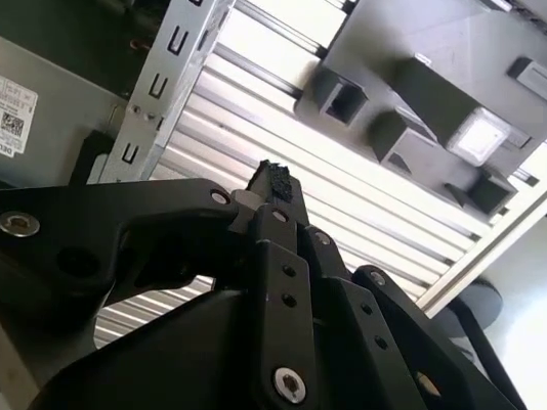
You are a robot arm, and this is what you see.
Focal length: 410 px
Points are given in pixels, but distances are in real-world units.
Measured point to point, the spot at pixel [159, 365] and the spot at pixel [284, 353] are 20 mm apart.
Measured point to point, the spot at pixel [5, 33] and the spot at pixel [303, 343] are 204 mm apart.
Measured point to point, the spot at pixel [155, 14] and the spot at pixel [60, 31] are 103 mm apart.
